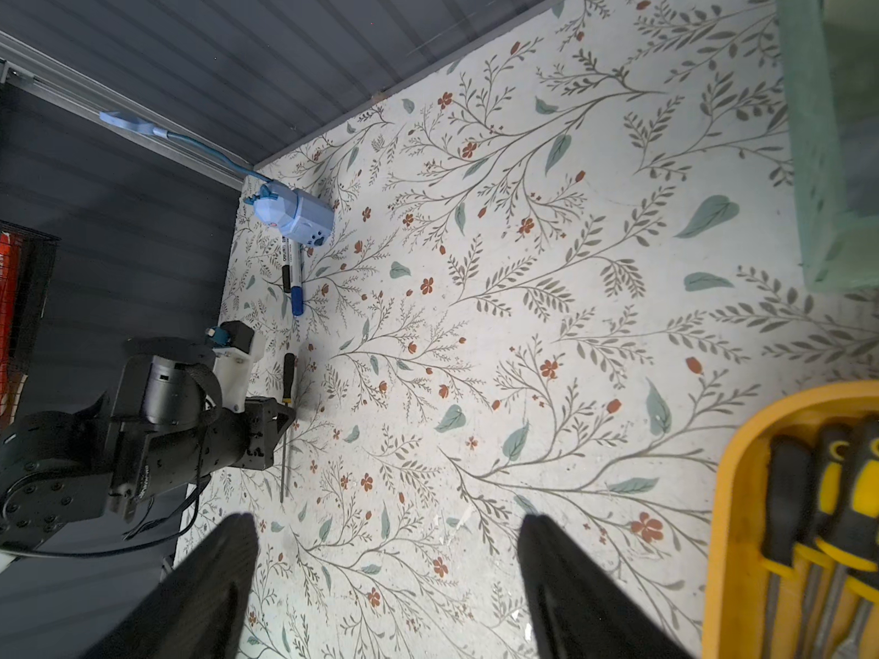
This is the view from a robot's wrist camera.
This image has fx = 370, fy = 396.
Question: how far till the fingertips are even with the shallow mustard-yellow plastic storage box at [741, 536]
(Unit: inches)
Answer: 2.4in

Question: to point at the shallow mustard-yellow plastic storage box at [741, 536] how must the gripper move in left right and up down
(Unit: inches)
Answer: Right 6.9in / down 3.4in

